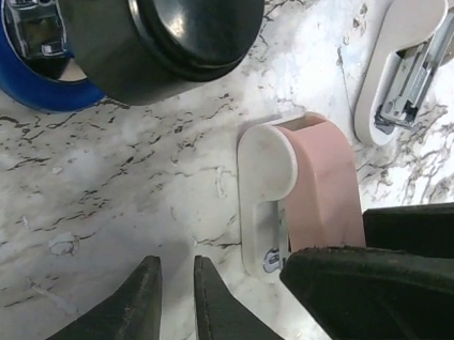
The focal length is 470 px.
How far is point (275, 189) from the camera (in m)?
0.155
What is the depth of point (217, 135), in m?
0.158
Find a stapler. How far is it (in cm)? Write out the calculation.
Location: (300, 206)
Edges: (239, 200), (358, 186)
Size in the image = √((358 − 239)² + (200 − 186)²) = 120 px
Physical size ≈ 4.1 cm
Distance = focal length × physical size / size in the image = 470 × 4.1 / 120 = 16.1 cm
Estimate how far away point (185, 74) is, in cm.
7.1
